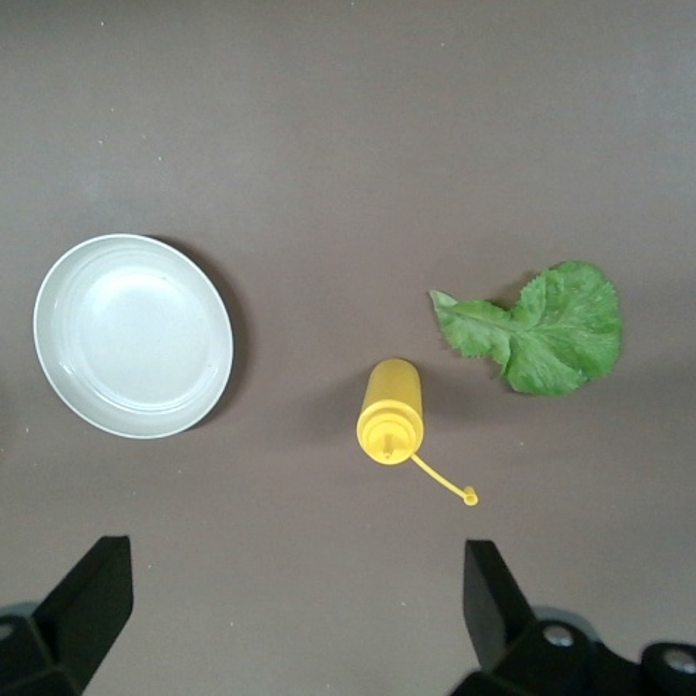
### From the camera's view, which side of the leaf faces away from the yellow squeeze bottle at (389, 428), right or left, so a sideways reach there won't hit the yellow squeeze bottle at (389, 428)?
Right

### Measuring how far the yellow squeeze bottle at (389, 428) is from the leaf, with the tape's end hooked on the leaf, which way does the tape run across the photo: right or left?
Left

